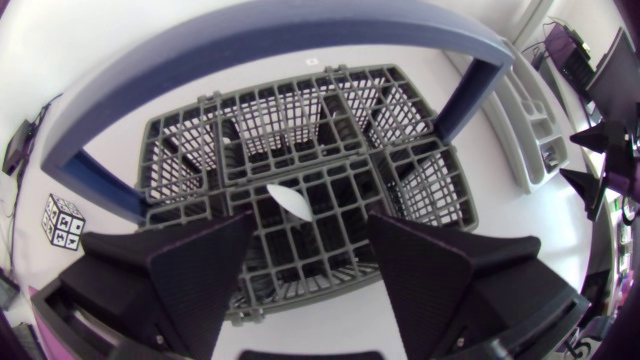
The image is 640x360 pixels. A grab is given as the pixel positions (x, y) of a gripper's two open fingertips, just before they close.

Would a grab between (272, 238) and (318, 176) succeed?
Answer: Yes

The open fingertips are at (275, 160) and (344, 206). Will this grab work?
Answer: No

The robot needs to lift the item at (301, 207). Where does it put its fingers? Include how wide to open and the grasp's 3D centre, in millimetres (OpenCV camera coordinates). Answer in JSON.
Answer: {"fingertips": [[277, 232], [310, 179]], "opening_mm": 34, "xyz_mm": [-8, 22, 118]}

